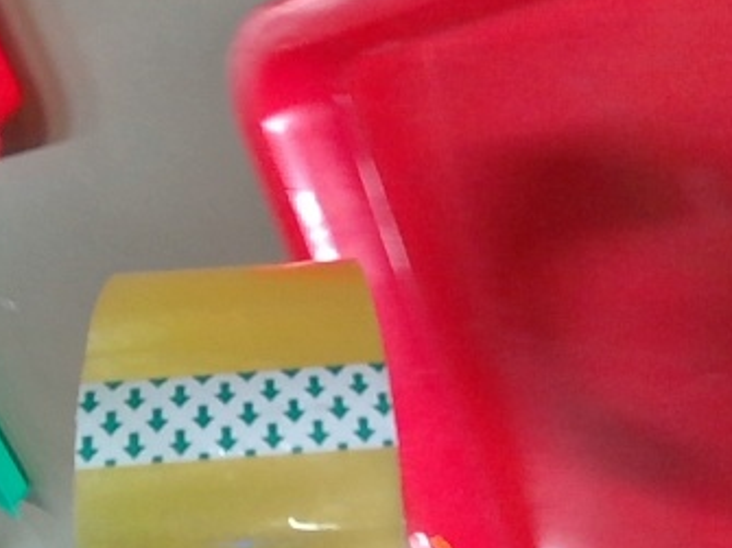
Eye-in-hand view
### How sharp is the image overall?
It is somewhat blurry, especially around the red plastic.

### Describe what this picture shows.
A roll of yellowish tape with a white strip of green arrows is in front of a red plastic tray or bin on a grey surface.

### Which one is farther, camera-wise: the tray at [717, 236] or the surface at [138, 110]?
The surface at [138, 110].

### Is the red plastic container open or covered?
Open

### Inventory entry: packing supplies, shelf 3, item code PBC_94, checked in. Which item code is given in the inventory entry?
PBC_94

